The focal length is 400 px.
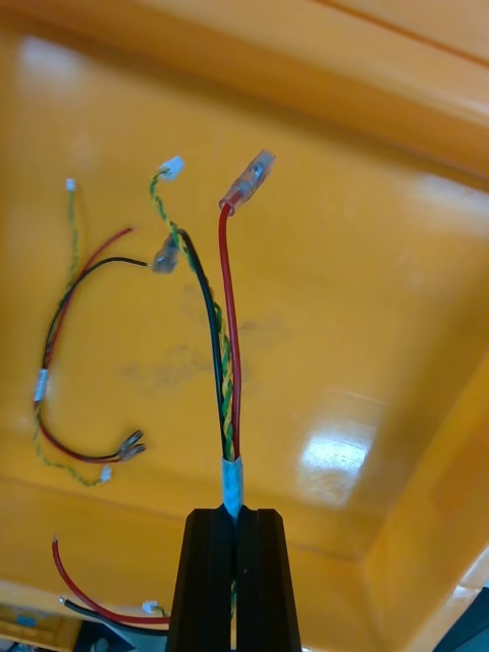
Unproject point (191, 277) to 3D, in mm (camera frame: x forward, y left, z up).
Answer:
(214, 24, 26)

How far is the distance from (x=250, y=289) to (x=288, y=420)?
8.9 cm

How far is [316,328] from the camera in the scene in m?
0.226

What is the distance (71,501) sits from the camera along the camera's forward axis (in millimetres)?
273

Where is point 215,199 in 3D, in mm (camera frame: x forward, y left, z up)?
(198, 10, 62)

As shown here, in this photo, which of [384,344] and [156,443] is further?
[156,443]

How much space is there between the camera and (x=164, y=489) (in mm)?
273

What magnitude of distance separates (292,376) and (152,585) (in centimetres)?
15.5

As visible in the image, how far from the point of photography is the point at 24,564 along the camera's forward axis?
0.758 feet

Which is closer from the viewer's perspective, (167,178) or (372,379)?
(167,178)

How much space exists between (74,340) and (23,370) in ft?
0.128

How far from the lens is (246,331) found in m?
0.227

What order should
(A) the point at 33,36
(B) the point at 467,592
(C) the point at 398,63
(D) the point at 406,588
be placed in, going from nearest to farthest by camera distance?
(C) the point at 398,63
(A) the point at 33,36
(B) the point at 467,592
(D) the point at 406,588

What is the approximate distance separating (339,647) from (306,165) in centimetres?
28.1

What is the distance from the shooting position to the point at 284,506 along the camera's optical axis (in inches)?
11.01

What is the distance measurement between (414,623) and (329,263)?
0.710 feet

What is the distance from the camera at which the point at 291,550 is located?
0.293 meters

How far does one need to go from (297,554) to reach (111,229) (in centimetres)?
25.8

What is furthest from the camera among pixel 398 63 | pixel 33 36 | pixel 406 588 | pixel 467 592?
pixel 406 588

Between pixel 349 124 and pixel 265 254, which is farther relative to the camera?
pixel 265 254

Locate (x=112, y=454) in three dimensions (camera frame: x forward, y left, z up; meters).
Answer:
(0.261, 0.080, -0.084)

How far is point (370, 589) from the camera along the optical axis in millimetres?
277

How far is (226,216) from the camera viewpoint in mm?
200
